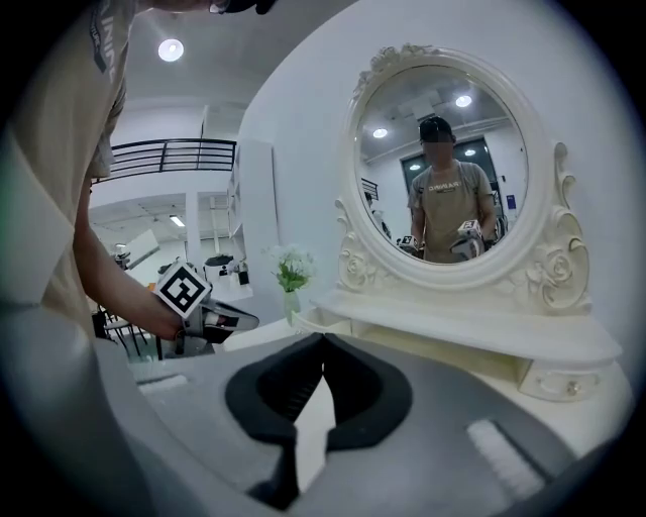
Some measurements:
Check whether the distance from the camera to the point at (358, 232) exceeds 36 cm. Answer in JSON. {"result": true}
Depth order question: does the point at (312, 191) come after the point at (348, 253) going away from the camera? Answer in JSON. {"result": true}
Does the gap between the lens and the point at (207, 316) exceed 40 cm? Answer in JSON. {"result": false}
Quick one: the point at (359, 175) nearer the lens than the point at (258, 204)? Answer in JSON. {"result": true}
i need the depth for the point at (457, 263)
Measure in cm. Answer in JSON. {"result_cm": 28.0}
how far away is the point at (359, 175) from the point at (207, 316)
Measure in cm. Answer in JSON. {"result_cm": 55.1}
